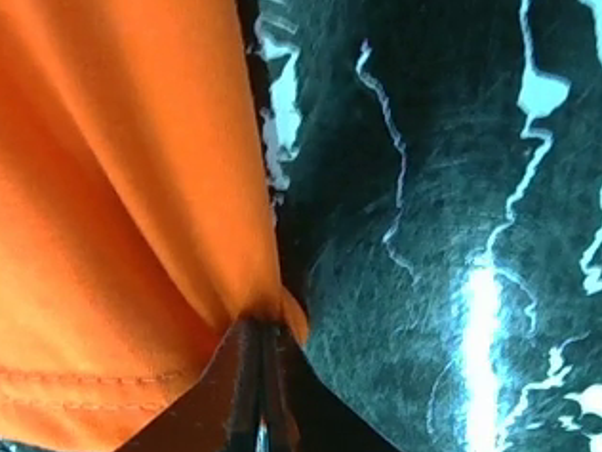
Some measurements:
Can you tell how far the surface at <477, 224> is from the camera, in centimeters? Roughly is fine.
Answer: 13 cm.
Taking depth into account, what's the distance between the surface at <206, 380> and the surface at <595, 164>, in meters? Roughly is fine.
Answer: 0.07 m.
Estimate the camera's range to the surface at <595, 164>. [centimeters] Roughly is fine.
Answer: 12 cm.
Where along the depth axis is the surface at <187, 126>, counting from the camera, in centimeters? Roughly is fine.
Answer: 12 cm.
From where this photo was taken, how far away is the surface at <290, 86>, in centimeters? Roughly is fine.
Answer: 12 cm.
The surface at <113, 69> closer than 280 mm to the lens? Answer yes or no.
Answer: Yes.
